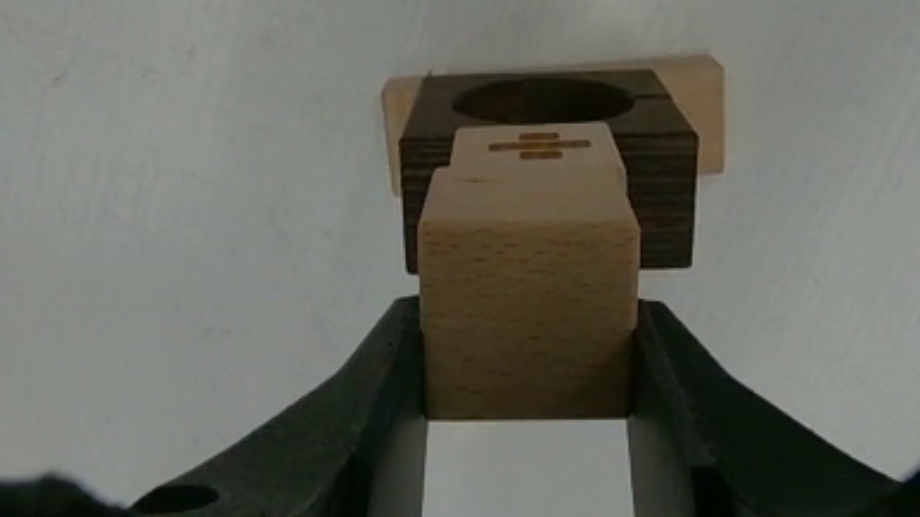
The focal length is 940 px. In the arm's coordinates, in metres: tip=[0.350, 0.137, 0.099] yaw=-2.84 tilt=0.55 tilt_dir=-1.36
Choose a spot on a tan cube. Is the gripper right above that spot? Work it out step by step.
Tan cube: pixel (529, 238)
Spot straight below the gripper: (536, 295)
Gap right in the picture ≈ -0.002 m
Gap up in the picture ≈ 0.017 m
Picture right, in the arm's axes = (cos(yaw), sin(yaw)) = (cos(-2.84), sin(-2.84)) = (-0.955, -0.297)
Picture up, in the arm's axes = (-sin(yaw), cos(yaw)) = (0.297, -0.955)
Move = gap right × picture right + gap up × picture up = -0.002 × (-0.955, -0.297) + 0.017 × (0.297, -0.955) = (0.007, -0.016) m
New position = tip + move = (0.350, 0.137) + (0.007, -0.016) = (0.357, 0.121) m
Length of the move = √(0.007² + (-0.016)²) = 0.017 m
Lined up (within 0.02 m)? 0.017 < 0.02, so yes
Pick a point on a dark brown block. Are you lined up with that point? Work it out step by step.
Dark brown block: pixel (629, 98)
Spot straight below the gripper: (536, 295)
Gap right in the picture ≈ 0.024 m
Gap up in the picture ≈ 0.014 m
Picture right, in the arm's axes = (cos(yaw), sin(yaw)) = (cos(-2.84), sin(-2.84)) = (-0.955, -0.297)
Picture up, in the arm's axes = (-sin(yaw), cos(yaw)) = (0.297, -0.955)
Move = gap right × picture right + gap up × picture up = 0.024 × (-0.955, -0.297) + 0.014 × (0.297, -0.955) = (-0.019, -0.020) m
New position = tip + move = (0.350, 0.137) + (-0.019, -0.020) = (0.331, 0.117) m
Length of the move = √((-0.019)² + (-0.020)²) = 0.028 m
Lined up (within 0.02 m)? 0.028 ≥ 0.02, so no
